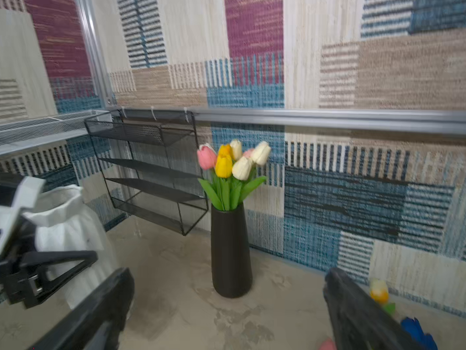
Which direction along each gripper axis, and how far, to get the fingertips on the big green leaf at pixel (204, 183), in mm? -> left by 45 / down by 163 / forward by 324
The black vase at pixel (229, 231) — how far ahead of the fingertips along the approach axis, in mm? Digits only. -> 291
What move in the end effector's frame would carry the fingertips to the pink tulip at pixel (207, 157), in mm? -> left by 39 / down by 112 / forward by 332
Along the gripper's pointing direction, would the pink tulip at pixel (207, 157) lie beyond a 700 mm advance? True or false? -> false
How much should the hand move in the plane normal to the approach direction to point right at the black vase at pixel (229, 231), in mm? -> right by 4 / down by 255
